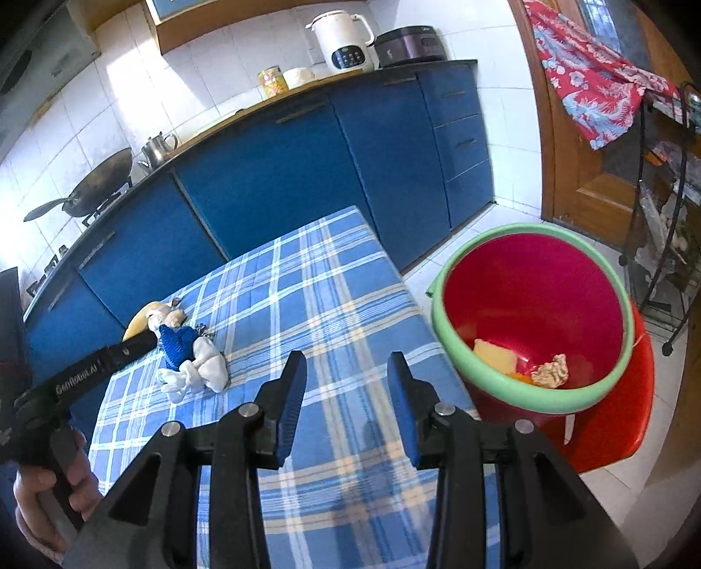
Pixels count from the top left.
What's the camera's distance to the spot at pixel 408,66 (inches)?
~26.1 in
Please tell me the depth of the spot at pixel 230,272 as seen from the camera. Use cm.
~43.8 cm
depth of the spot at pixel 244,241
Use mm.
~686 mm
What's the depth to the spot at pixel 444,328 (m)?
~0.230 m
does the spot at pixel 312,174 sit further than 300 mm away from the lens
yes
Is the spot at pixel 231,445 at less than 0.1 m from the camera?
yes
